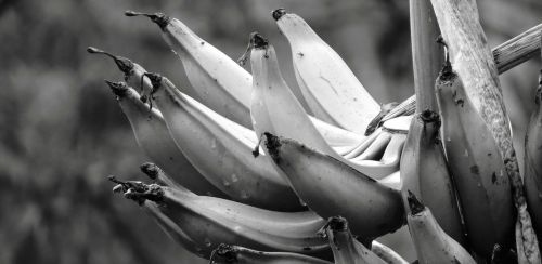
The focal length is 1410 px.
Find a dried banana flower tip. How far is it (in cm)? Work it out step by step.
Position in the image: (153, 17)
Endpoints: (125, 11), (170, 20)
Span in the image = √((170 - 125)² + (20 - 11)²) = 46 px
True span ≈ 3.2 cm
Distance = focal length × true span / span in the image = 1410 × 3.2 / 46 = 98.1 cm
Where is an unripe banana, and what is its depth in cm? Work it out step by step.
Position in the image: (226, 78)
Endpoints: (126, 13), (349, 145)
Span in the image = √((349 - 126)² + (145 - 13)²) = 259 px
True span ≈ 18.4 cm
Distance = focal length × true span / span in the image = 1410 × 18.4 / 259 = 100.2 cm
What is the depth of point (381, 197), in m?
0.858
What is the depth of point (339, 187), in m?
0.845
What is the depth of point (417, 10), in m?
0.943
